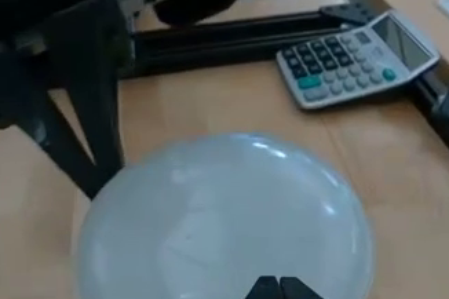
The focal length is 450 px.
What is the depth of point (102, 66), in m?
0.186
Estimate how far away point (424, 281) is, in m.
0.316
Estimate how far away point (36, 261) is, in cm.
34.0
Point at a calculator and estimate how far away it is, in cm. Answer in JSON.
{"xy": [354, 64], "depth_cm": 46.7}
